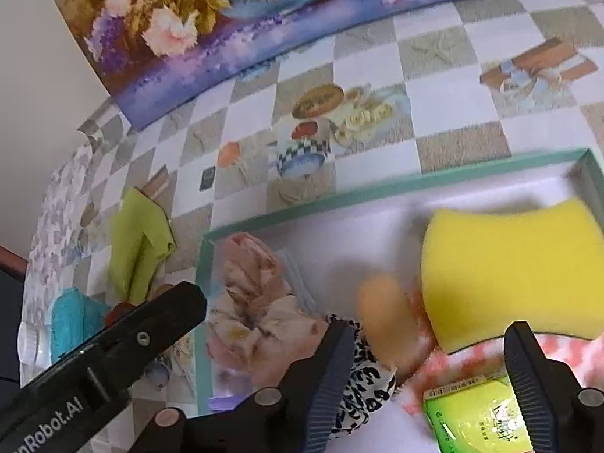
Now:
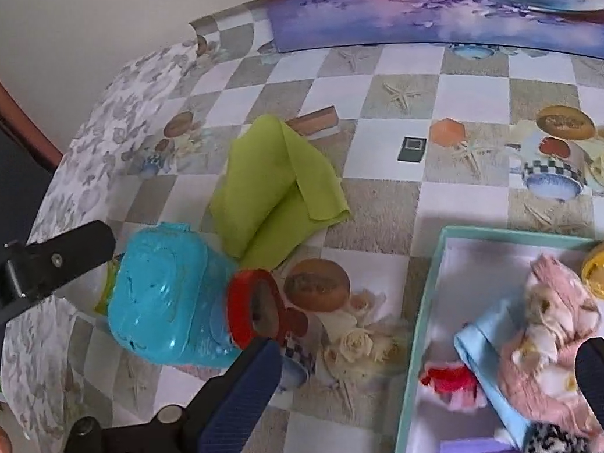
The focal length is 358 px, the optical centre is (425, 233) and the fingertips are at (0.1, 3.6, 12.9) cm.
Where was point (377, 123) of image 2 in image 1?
[188, 167]
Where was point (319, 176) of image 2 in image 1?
[155, 225]
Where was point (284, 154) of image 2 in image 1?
[135, 217]
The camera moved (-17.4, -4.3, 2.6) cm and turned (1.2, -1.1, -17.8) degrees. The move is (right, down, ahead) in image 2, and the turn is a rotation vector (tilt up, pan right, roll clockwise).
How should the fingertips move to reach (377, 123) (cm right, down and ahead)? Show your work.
Same point in image 1: (188, 167)
Lens distortion: too large to triangulate
Estimated depth ≈ 30.2 cm
Right of the camera ≈ -4.2 cm
Down from the camera ≈ -9.7 cm
From the fingertips = (right, down, depth) − fingertips = (-4.2, -9.7, 30.2) − (0.1, 3.6, 12.9) = (-4.3, -13.3, 17.3) cm
Between the fingers? no
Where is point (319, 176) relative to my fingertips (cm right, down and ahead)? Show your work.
Same point in image 1: (155, 225)
Lens distortion: too large to triangulate
Estimated depth ≈ 27.7 cm
Right of the camera ≈ -8.5 cm
Down from the camera ≈ -4.6 cm
From the fingertips = (right, down, depth) − fingertips = (-8.5, -4.6, 27.7) − (0.1, 3.6, 12.9) = (-8.6, -8.2, 14.8) cm
Between the fingers? no
